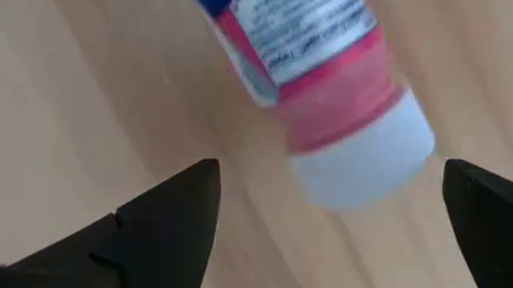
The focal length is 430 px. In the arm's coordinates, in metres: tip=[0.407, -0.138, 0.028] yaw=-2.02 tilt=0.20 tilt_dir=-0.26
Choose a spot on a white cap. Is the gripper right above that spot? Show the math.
White cap: at (350, 172)
Where the gripper would land: (338, 174)
Error right in the picture ≈ 0.002 m
Error up in the picture ≈ 0.002 m
Picture right, in the arm's axes = (cos(yaw), sin(yaw)) = (cos(-2.02), sin(-2.02)) = (-0.434, -0.901)
Picture up, in the arm's axes = (-sin(yaw), cos(yaw)) = (0.901, -0.434)
Move = error right × picture right + error up × picture up = 0.002 × (-0.434, -0.901) + 0.002 × (0.901, -0.434) = (0.001, -0.003) m
Goal = tip + move = (0.407, -0.138) + (0.001, -0.003) = (0.408, -0.141) m
Distance to move = √(0.001² + (-0.003)²) = 0.003 m
Lined up (within 0.02 m)? 0.003 < 0.02, so yes
